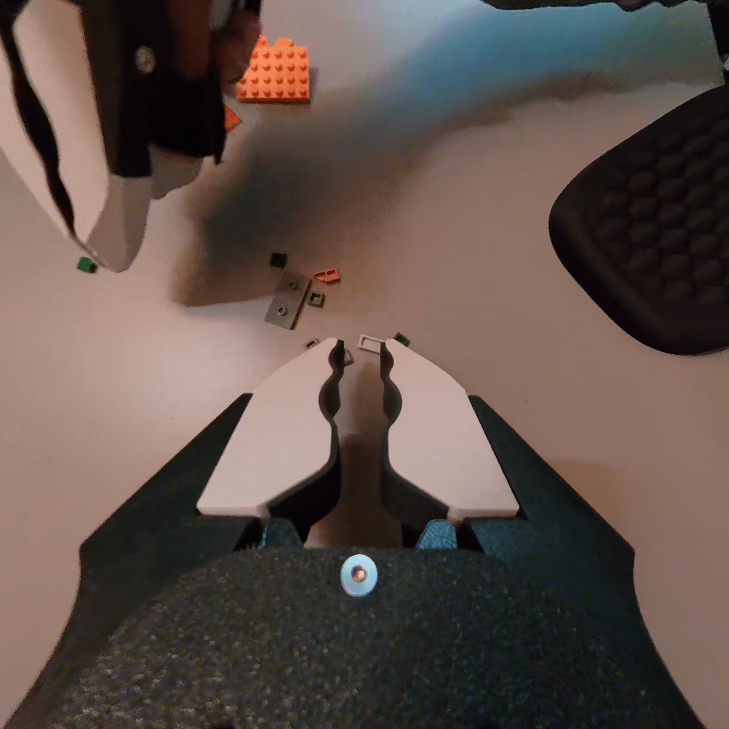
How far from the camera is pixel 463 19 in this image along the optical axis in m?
0.224

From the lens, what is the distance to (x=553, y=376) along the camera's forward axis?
167 mm

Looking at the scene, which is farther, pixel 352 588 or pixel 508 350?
pixel 508 350

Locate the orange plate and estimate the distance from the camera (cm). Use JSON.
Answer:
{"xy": [276, 74], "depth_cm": 20.3}

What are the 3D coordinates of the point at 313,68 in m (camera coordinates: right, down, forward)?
(-0.035, -0.206, 0.213)

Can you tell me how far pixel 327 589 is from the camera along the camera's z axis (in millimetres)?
47

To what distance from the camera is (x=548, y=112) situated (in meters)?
0.206

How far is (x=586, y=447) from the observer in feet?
0.521

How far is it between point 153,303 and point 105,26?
4.77 inches

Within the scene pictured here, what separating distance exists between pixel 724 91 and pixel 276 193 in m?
0.280

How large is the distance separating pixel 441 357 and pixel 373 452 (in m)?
0.063

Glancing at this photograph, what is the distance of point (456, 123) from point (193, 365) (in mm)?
227

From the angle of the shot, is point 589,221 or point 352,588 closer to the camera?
point 352,588

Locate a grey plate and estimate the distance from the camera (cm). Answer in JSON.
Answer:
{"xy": [287, 300], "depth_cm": 17.4}

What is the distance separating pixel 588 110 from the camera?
0.677ft

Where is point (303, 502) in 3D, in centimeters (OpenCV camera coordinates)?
(-1.3, 3.0, 6.8)

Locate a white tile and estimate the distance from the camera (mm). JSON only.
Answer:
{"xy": [368, 341], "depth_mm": 171}

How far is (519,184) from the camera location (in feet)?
0.635

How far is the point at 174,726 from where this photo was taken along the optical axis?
36mm

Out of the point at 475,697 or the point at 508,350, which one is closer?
the point at 475,697

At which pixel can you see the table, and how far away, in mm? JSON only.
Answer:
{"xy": [453, 244], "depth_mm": 185}
